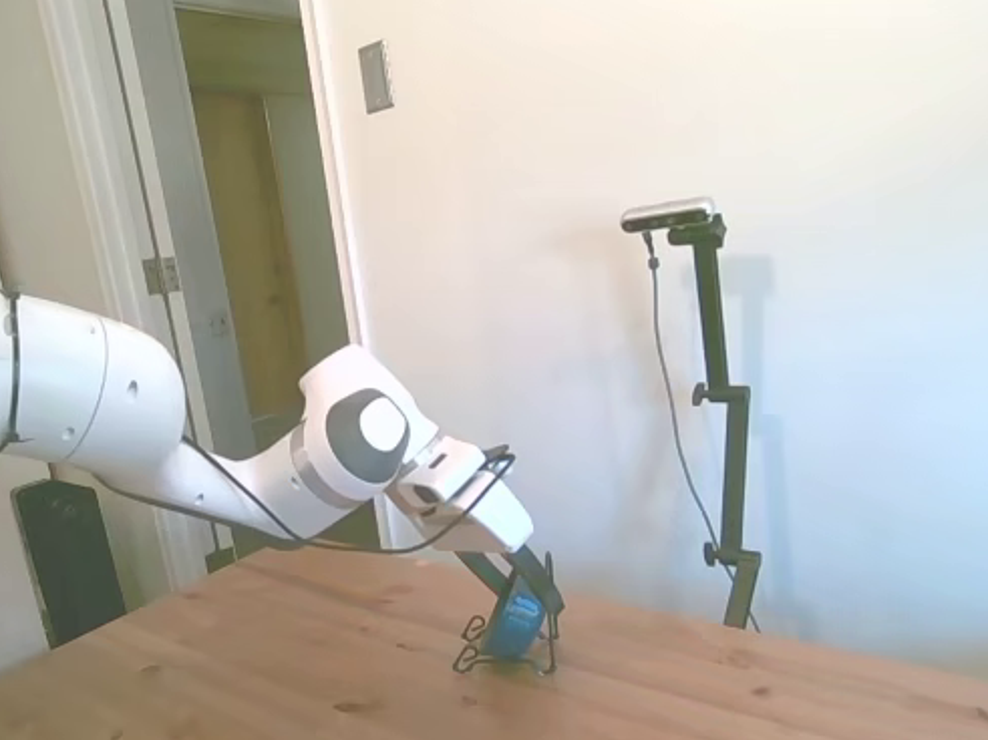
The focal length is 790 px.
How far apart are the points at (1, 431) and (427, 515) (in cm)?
42.9
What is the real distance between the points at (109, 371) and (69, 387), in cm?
2.9
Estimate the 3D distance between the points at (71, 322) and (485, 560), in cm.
52.1
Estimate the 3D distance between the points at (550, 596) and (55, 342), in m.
0.527
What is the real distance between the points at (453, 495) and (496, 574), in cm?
18.1
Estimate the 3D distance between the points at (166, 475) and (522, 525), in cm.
32.8
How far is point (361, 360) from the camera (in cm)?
77.8
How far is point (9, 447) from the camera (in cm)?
50.9
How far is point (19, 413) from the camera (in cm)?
49.3
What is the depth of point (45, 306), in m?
0.518
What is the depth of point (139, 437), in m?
0.550
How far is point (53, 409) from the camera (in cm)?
50.3
